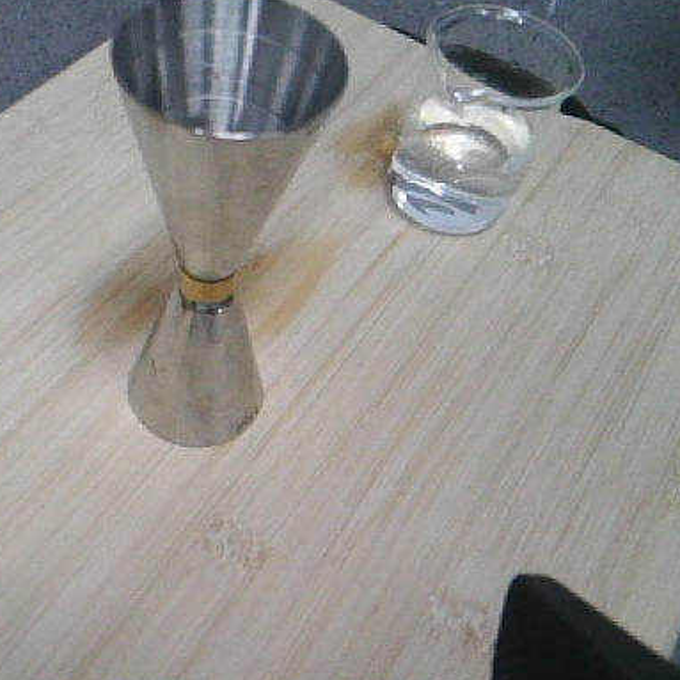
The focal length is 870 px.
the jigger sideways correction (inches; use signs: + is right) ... 0.2
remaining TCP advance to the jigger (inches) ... 4.0
